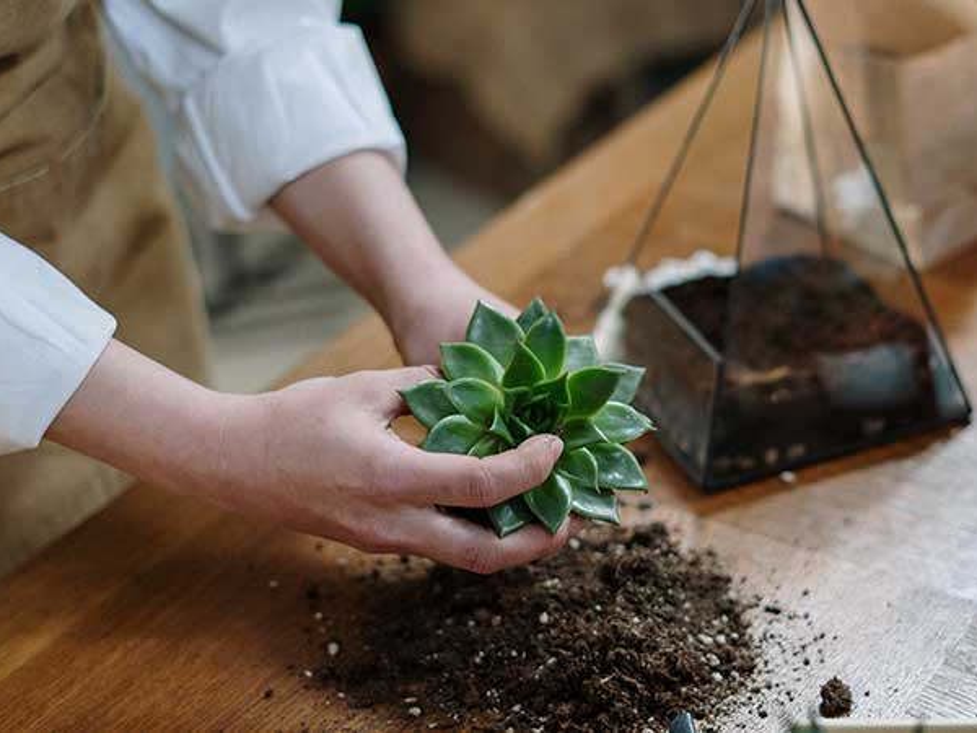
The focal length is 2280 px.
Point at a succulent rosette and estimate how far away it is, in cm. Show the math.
Pixel: (531, 404)
Endpoints: (443, 346), (645, 489)
Apparent span = √((645 − 443)² + (489 − 346)²) = 247 px
Actual span ≈ 10.0 cm
Depth = focal length × actual span / apparent span = 2280 × 10.0 / 247 = 92.3 cm
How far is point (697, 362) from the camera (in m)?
1.052
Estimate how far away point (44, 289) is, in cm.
91.3
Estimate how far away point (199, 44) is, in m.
1.064
